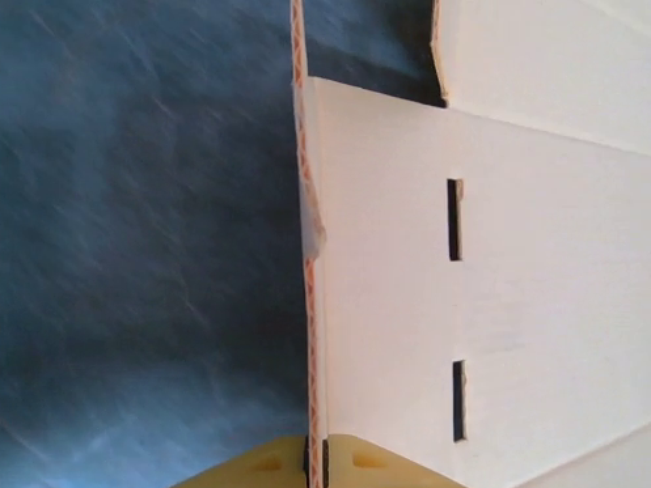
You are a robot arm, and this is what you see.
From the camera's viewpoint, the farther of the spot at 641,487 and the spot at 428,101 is the spot at 641,487.
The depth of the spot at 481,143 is 146 millimetres.
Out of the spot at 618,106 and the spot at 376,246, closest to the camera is the spot at 376,246.
